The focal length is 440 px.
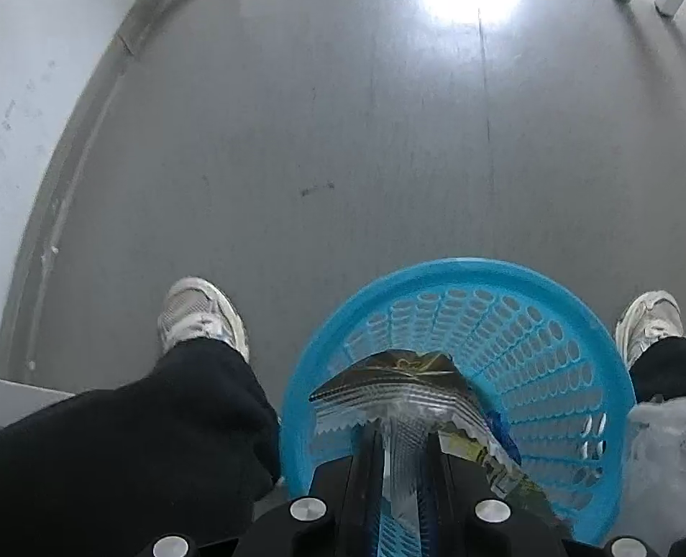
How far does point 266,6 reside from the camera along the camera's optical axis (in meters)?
0.793

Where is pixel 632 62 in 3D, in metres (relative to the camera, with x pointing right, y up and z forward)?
(0.602, 0.494, 0.725)

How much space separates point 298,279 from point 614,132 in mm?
606

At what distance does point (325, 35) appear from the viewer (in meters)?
0.747

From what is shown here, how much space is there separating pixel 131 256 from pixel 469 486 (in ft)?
2.083

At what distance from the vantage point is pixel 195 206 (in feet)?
2.064

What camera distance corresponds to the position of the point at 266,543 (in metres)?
0.065

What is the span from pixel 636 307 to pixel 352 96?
543mm

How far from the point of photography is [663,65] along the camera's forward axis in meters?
0.728

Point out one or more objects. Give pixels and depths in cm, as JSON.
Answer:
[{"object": "blue perforated plastic basket", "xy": [543, 341], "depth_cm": 35.3}]

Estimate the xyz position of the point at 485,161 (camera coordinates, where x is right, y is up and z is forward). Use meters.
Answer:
(0.212, 0.183, 0.635)

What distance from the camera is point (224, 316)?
521 mm

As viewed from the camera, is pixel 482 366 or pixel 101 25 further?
pixel 101 25

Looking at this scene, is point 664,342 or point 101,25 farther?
point 101,25

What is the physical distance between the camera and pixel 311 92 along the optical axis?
0.695m

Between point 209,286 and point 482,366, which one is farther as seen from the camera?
point 209,286

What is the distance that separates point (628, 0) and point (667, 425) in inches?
47.10

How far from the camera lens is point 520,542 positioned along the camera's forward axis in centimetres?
6.0
